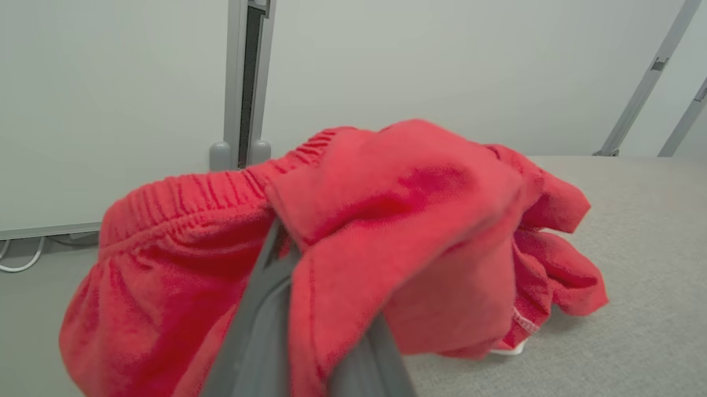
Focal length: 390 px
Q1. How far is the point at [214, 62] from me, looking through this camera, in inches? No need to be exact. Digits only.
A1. 24

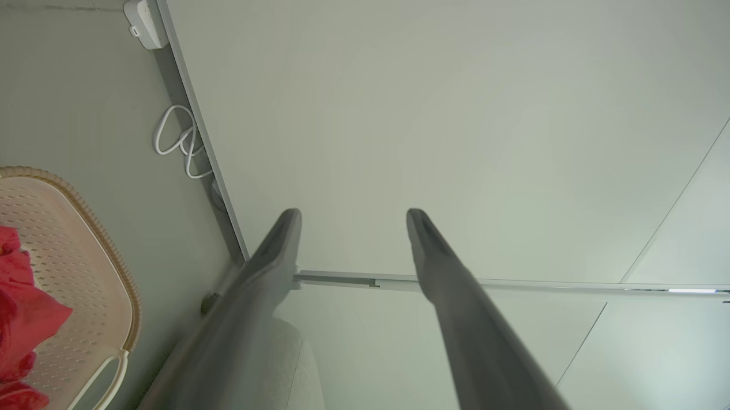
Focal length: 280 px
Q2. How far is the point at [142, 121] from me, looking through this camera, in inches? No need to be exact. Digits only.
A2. 23

